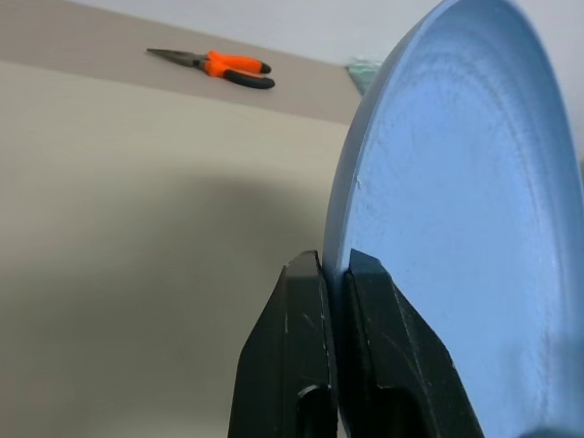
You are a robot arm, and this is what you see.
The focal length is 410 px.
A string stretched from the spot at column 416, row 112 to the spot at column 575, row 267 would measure 14.7 cm.
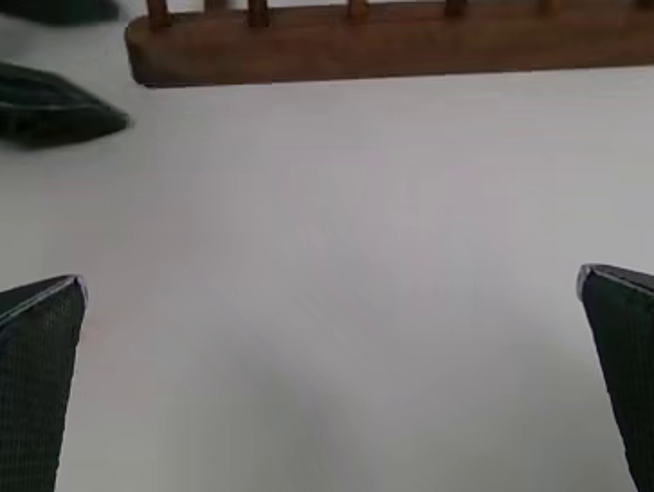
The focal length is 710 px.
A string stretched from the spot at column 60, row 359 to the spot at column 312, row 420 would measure 9.3 cm.
